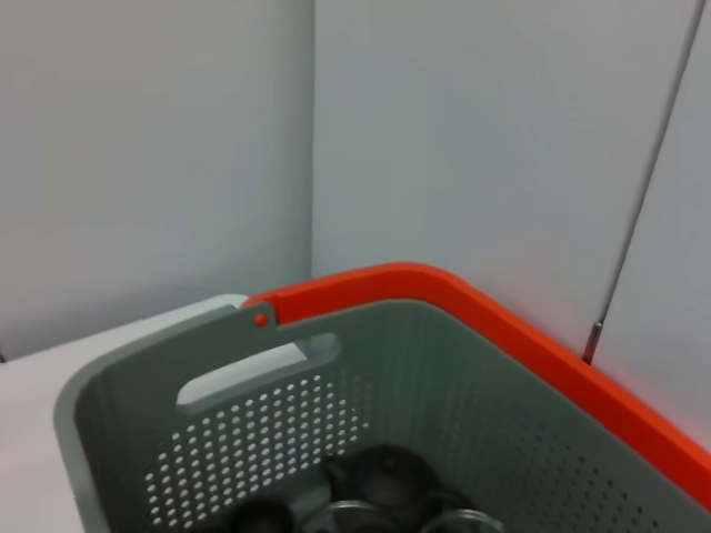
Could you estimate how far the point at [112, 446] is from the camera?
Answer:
Depth: 14.6 in.
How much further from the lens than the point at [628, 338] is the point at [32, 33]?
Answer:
That's about 6.2 in.
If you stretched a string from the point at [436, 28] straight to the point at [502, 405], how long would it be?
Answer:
It comes to 9.8 in.
